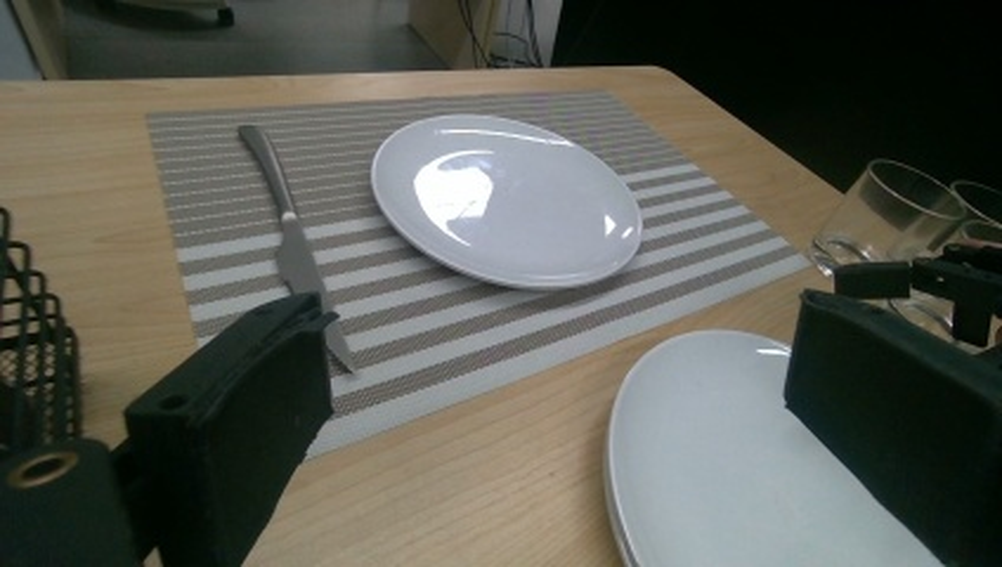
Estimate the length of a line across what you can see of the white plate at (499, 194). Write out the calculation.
Actual size: about 19.8 cm
Edges: (373, 162), (638, 241)
Size in the image = sqrt((638 - 373)^2 + (241 - 162)^2) = 277 px
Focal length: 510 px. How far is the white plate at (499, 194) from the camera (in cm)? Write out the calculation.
Depth = focal length * actual size / size in the image = 510 * 19.8 / 277 = 36.5 cm
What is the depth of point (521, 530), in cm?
22.7
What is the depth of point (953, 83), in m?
0.988
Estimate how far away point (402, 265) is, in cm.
32.1
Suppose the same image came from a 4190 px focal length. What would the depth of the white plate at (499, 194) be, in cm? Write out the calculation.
Depth = focal length * actual size / size in the image = 4190 * 19.8 / 277 = 299.5 cm
